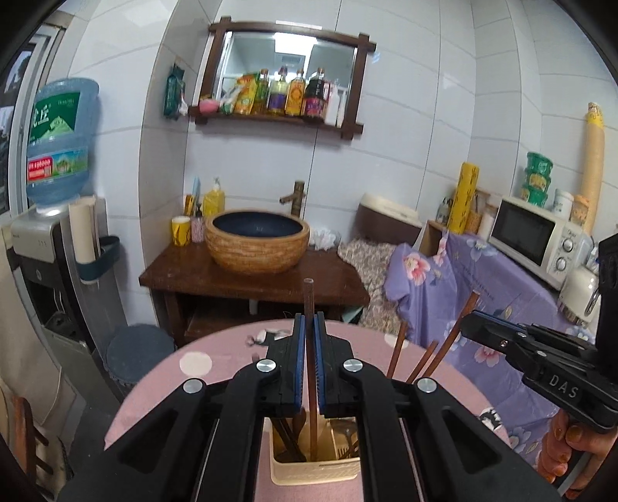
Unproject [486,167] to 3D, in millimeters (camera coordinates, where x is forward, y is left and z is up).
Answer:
(921, -939, 483)

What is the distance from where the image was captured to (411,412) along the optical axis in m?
0.060

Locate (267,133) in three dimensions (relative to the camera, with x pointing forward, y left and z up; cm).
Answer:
(92.7, 18.4, 55.3)

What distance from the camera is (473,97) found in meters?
0.891

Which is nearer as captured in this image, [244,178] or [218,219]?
[218,219]

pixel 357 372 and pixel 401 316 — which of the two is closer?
pixel 357 372

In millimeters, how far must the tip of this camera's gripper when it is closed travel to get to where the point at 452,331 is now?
105

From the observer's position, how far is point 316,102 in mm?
784

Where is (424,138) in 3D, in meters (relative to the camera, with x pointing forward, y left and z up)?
(1.002, -0.592, 0.620)

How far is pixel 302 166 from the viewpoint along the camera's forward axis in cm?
101.3

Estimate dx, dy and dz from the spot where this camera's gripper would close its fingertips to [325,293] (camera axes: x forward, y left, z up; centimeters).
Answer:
(61.8, -5.0, -7.4)

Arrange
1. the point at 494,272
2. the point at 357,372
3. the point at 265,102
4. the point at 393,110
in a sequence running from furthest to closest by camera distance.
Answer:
the point at 393,110
the point at 265,102
the point at 494,272
the point at 357,372

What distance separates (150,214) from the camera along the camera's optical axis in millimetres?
695

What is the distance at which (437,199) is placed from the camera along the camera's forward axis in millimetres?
1157

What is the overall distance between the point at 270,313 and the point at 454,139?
1325 millimetres

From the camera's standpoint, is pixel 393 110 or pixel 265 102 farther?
pixel 393 110

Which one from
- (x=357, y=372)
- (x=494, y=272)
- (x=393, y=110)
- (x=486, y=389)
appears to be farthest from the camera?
(x=393, y=110)

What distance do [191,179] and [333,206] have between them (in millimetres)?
686

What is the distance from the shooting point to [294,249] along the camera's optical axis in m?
0.766

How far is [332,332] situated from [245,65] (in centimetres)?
113.0

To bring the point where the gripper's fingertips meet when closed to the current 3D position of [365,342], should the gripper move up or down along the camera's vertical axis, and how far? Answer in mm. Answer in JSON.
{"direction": "down", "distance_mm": 175}

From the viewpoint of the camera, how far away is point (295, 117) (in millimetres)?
837

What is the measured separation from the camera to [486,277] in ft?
2.473

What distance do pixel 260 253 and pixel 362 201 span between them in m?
0.536

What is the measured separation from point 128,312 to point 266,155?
908 mm

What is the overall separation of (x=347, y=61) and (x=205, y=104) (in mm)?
668

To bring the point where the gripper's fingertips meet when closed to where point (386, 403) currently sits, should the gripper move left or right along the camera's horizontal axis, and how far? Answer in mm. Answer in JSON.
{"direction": "right", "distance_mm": 23}
